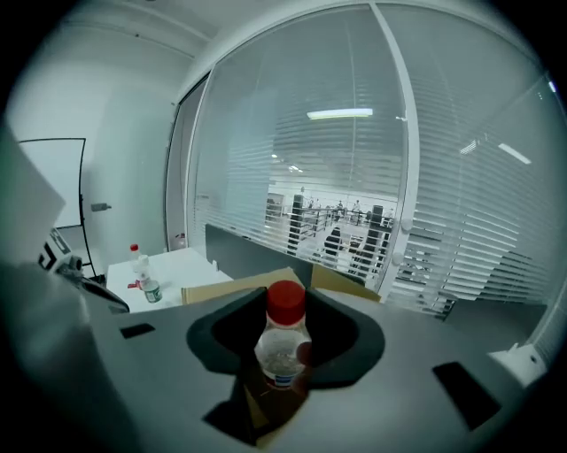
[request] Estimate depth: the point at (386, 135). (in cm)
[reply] Approximately 30.0 cm.
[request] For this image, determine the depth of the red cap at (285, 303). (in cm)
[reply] That's 9.4 cm.
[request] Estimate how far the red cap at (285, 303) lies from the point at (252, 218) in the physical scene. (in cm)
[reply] Close to 55.1 cm.
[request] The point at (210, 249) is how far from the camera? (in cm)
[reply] It's about 71.6 cm away.
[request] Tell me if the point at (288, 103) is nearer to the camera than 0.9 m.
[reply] yes
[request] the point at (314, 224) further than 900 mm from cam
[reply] no
